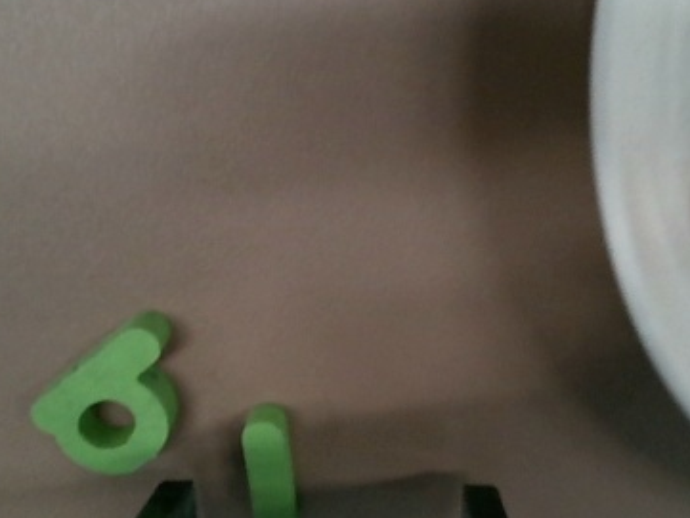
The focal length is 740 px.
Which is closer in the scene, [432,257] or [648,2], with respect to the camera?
[648,2]

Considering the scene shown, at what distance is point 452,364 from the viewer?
15.1cm

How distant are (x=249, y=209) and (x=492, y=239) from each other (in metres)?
0.047

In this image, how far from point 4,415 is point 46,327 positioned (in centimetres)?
2.3

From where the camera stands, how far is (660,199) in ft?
0.405

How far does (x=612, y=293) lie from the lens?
0.144 m

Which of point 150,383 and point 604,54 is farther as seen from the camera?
point 150,383

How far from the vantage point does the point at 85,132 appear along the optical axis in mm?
139

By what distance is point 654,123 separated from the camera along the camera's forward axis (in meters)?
0.122

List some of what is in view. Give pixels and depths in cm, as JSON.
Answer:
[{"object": "round cream-beige plate", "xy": [683, 367], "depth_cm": 11.9}]

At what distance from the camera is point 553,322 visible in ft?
0.481

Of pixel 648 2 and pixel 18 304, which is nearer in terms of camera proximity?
pixel 648 2

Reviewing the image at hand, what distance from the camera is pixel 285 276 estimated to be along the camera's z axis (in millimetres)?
146

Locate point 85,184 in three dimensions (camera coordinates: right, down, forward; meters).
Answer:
(-0.049, -0.014, 0.142)

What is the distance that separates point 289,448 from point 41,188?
0.071 metres

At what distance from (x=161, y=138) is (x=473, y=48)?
0.059 m

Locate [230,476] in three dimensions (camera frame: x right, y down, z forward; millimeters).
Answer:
(-25, 47, 162)

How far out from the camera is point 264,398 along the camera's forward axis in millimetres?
155
